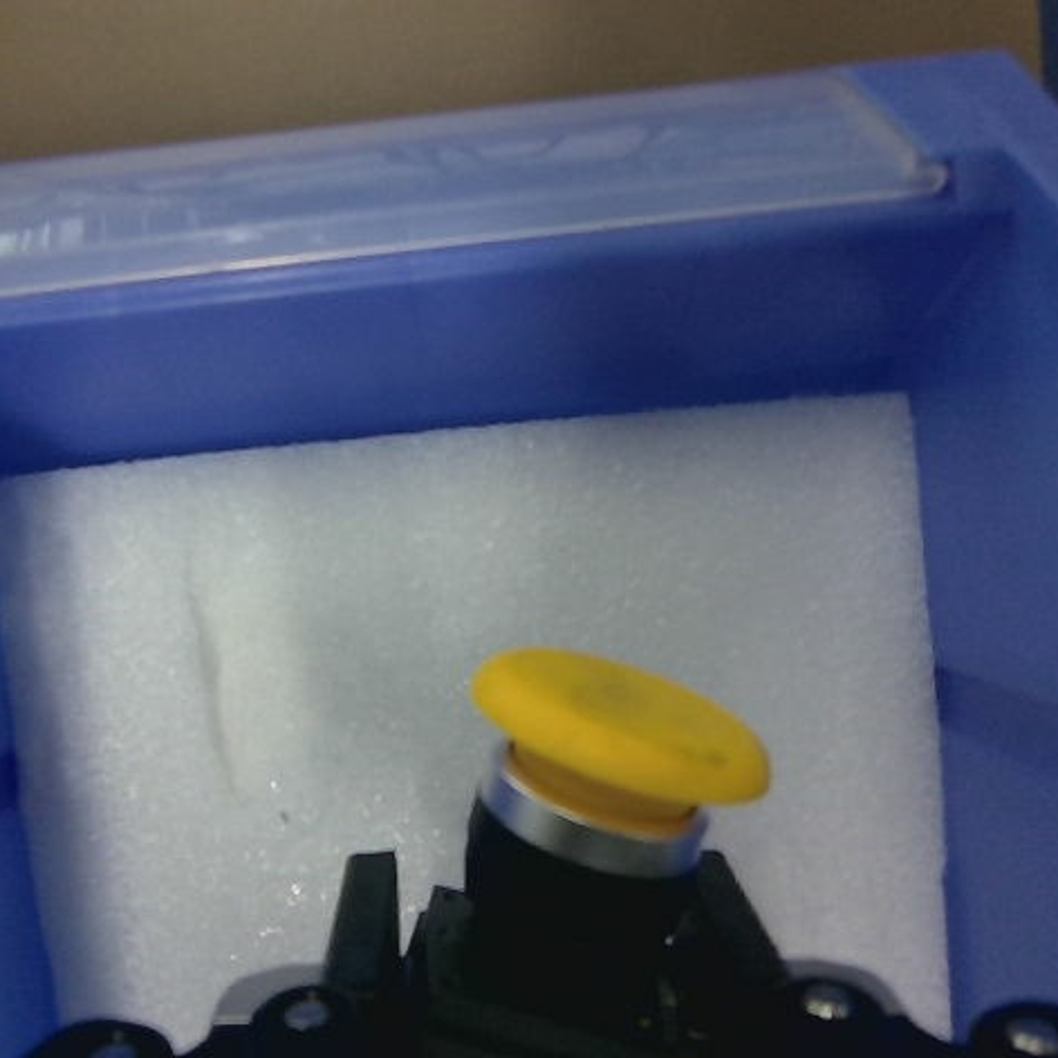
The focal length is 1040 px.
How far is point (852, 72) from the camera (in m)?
0.167
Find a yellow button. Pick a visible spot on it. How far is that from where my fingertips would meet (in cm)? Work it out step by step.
Where the fingertips would meet: at (532, 914), depth ≈ 16.0 cm
Yellow button: at (617, 745), depth ≈ 12.3 cm
Ahead = object depth - fingertip depth = 12.3 - 16.0 = -3.7 cm
Right of the fingertips ≈ 0.7 cm
Down from the fingertips ≈ -3.3 cm
Distance = √(ahead² + right² + down²) = √((-3.7)² + 0.7² + (-3.3)²) = 5.0 cm
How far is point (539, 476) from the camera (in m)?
0.192
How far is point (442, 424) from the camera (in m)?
0.192
